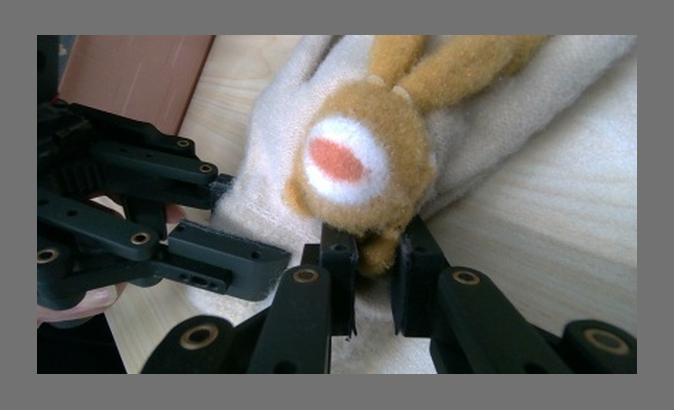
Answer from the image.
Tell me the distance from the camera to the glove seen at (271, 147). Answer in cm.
Approx. 10.0cm
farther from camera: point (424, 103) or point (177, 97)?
Point (177, 97)
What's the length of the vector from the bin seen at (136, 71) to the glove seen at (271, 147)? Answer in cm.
Approx. 17.1cm
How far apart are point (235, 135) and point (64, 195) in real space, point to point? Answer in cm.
Approx. 9.7cm
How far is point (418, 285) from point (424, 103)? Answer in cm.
Approx. 4.6cm
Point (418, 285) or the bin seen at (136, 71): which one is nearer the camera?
Point (418, 285)
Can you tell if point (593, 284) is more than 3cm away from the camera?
Yes
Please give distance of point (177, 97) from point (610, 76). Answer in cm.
Approx. 25.0cm
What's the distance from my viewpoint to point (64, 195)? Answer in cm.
Approx. 12.1cm
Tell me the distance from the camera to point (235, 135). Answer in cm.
Approx. 19.7cm
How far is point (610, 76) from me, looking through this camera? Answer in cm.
Approx. 8.3cm
